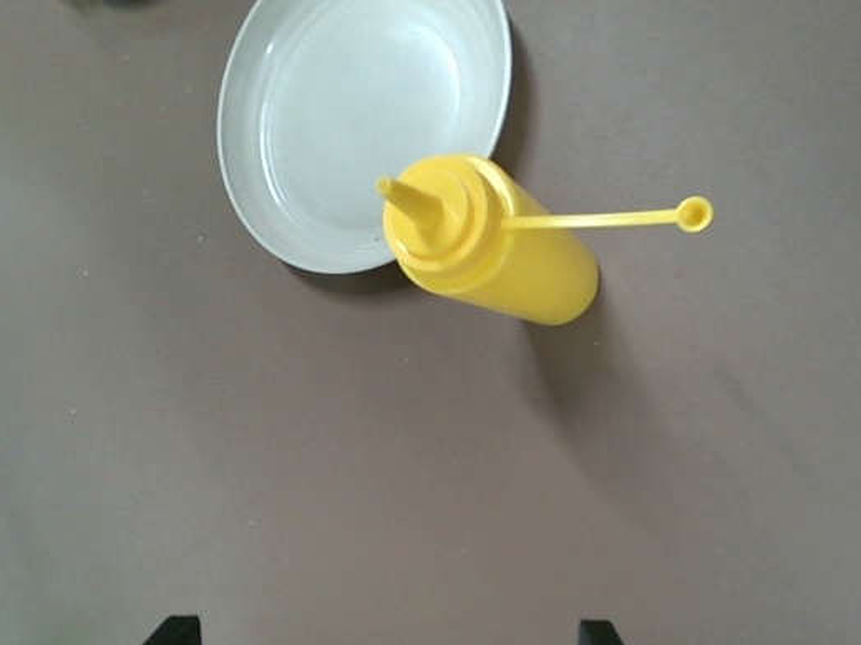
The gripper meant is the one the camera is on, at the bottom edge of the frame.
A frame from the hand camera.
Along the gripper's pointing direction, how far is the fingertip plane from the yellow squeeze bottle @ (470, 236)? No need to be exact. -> 2 in more.
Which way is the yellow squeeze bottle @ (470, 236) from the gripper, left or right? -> Right, as far as I can tell.
